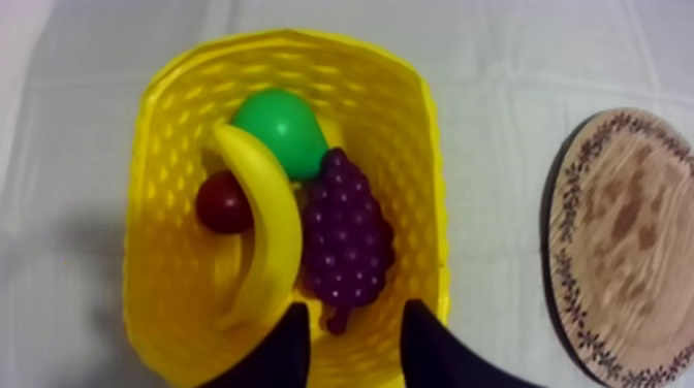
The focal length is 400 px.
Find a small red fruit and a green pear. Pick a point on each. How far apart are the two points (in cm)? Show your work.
Small red fruit: at (222, 202), depth ~ 27.1 cm
Green pear: at (280, 129), depth ~ 26.7 cm
Offset in the image plane ~ 6.5 cm
Depth offset = 27.1 - 26.7 = 0.4 cm
Distance = sqrt(offset in the image plane**2 + depth offset**2) = sqrt(6.5**2 + 0.4**2) = 6.5 cm
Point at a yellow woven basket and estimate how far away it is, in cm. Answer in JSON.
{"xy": [156, 206], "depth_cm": 23.6}
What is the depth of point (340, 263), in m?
0.257
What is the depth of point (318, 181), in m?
0.276
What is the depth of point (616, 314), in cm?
30.9
